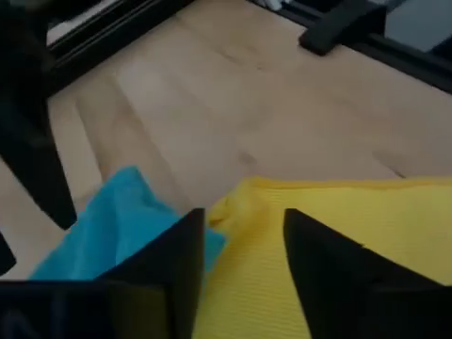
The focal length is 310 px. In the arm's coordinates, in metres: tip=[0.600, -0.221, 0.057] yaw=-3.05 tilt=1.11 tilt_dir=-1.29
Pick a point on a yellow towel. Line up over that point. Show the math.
Yellow towel: pixel (442, 224)
Where the gripper would land: (278, 269)
Error right in the picture ≈ 0.071 m
Error up in the picture ≈ 0.009 m
Picture right, in the arm's axes = (cos(yaw), sin(yaw)) = (cos(-3.05), sin(-3.05)) = (-0.996, -0.091)
Picture up, in the arm's axes = (-sin(yaw), cos(yaw)) = (0.091, -0.996)
Move = error right × picture right + error up × picture up = 0.071 × (-0.996, -0.091) + 0.009 × (0.091, -0.996) = (-0.070, -0.015) m
Target = tip + move = (0.600, -0.221) + (-0.070, -0.015) = (0.530, -0.236) m
Distance to move = √((-0.070)² + (-0.015)²) = 0.072 m
Lined up before moving (within 0.02 m)? 0.072 ≥ 0.02, so no
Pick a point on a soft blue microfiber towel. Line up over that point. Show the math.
Soft blue microfiber towel: pixel (109, 238)
Where the gripper would land: (278, 269)
Error right in the picture ≈ -0.086 m
Error up in the picture ≈ 0.025 m
Picture right, in the arm's axes = (cos(yaw), sin(yaw)) = (cos(-3.05), sin(-3.05)) = (-0.996, -0.091)
Picture up, in the arm's axes = (-sin(yaw), cos(yaw)) = (0.091, -0.996)
Move = error right × picture right + error up × picture up = -0.086 × (-0.996, -0.091) + 0.025 × (0.091, -0.996) = (0.088, -0.017) m
Target = tip + move = (0.600, -0.221) + (0.088, -0.017) = (0.688, -0.238) m
Distance to move = √(0.088² + (-0.017)²) = 0.090 m
Lined up before moving (within 0.02 m)? 0.090 ≥ 0.02, so no
